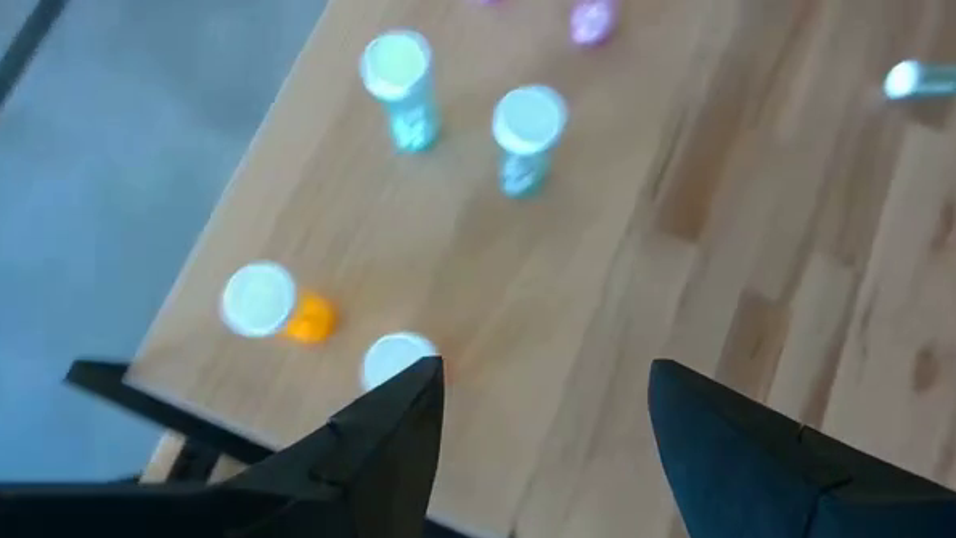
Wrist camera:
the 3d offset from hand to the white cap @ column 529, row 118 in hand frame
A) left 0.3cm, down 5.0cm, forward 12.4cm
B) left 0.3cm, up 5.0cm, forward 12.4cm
B)

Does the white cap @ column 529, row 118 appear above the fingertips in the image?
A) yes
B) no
A)

